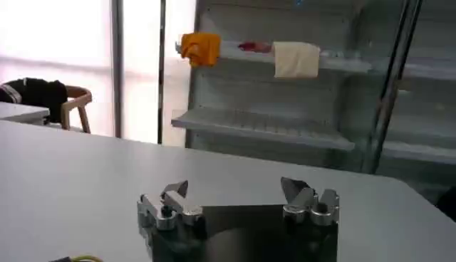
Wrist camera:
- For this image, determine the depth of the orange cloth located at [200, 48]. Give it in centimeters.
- 108.3 cm
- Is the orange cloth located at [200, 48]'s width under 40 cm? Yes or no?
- Yes
